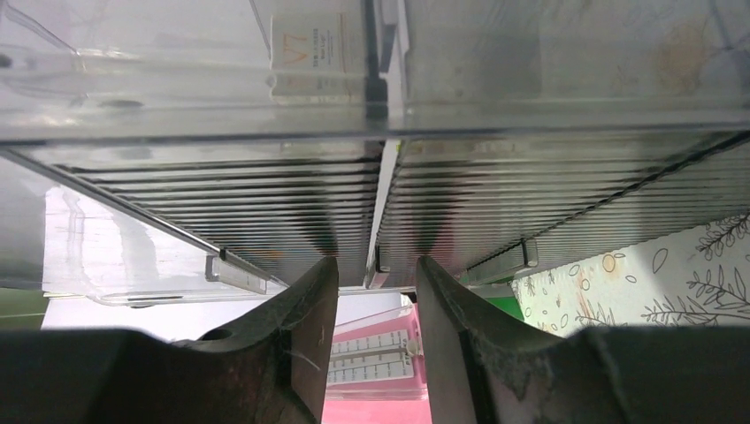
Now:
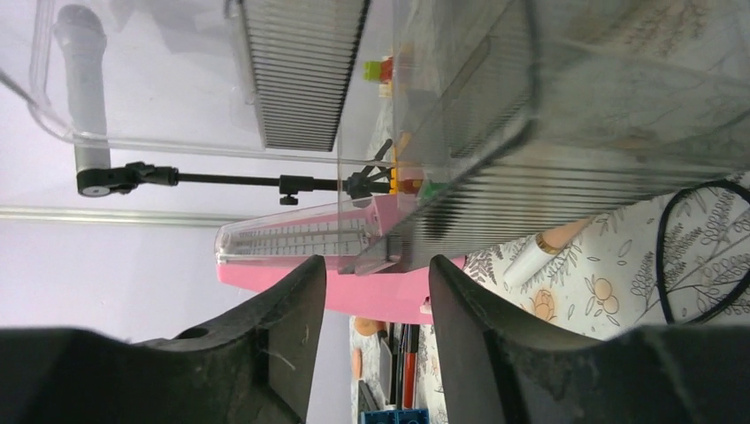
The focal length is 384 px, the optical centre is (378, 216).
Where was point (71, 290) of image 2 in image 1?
hidden
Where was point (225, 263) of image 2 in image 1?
hidden
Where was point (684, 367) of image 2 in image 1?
on the gripper
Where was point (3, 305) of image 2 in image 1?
hidden
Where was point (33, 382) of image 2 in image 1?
on the gripper
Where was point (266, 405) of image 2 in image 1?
on the gripper
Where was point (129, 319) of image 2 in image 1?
hidden
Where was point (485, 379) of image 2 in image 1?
on the gripper
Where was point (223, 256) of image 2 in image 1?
hidden
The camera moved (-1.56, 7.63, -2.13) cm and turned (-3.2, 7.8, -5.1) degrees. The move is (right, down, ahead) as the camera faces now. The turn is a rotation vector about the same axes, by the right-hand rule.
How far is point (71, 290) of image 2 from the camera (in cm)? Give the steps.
In image 1: hidden, so can't triangulate
Depth by eye ≈ 89.7 cm
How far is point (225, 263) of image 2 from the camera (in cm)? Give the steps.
In image 1: hidden, so can't triangulate
Depth by eye ≈ 30.7 cm
